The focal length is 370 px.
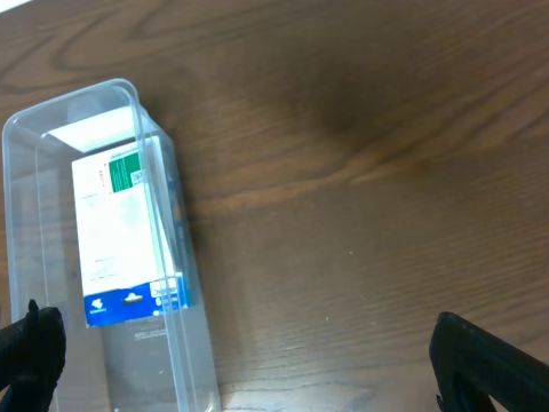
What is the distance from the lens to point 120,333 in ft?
1.18

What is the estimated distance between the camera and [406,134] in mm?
358

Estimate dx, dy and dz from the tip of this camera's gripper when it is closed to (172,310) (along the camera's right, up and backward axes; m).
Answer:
(-0.073, -0.047, -0.190)

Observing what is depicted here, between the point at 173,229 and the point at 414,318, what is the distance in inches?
8.85

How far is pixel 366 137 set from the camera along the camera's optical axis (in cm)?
36.3

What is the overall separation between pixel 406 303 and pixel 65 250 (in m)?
0.33

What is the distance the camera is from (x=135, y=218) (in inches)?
13.11

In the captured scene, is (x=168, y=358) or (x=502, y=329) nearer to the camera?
(x=502, y=329)

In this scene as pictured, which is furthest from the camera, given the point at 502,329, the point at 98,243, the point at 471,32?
the point at 471,32

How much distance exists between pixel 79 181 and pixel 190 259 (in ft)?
0.45

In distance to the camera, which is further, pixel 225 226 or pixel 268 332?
pixel 225 226

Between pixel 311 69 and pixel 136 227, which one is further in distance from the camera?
pixel 311 69

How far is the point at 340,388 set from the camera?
0.33m

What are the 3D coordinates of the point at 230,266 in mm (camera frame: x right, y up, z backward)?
(-44, -58, -359)

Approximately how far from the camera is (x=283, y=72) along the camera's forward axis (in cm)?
38.8

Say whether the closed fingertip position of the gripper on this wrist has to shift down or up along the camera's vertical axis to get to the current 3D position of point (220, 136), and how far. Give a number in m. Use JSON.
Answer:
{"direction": "up", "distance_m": 0.107}

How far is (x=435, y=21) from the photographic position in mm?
374

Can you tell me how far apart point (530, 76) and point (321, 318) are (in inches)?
11.42

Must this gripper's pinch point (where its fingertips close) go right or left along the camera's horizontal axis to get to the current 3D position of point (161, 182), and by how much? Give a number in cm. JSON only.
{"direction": "left", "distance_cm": 9.6}

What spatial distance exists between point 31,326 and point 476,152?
0.36m

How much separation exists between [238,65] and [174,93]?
77mm

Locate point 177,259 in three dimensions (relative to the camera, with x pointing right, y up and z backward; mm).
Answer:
(-86, -47, -323)

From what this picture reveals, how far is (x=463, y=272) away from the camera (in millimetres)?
329

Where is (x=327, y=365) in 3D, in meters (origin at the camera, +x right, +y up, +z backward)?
(0.046, -0.141, -0.331)

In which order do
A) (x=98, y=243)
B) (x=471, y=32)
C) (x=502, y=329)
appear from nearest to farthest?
(x=502, y=329), (x=98, y=243), (x=471, y=32)

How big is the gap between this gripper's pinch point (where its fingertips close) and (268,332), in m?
0.26

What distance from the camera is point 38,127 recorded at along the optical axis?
1.069ft
